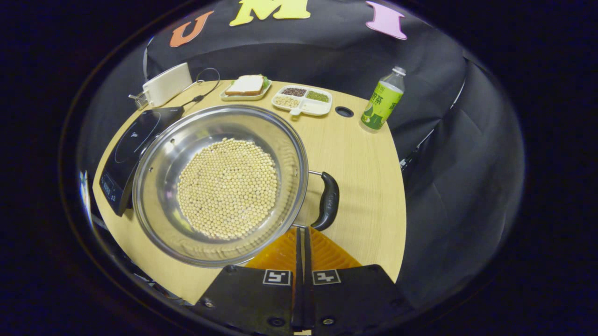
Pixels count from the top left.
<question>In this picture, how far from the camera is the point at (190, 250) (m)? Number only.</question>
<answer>0.124</answer>
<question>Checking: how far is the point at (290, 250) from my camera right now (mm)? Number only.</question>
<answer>100</answer>
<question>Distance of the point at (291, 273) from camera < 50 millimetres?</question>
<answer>no</answer>
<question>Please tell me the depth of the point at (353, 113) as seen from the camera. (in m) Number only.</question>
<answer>0.380</answer>
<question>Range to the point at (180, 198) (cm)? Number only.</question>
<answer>19.1</answer>
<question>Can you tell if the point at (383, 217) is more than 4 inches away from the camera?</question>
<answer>yes</answer>
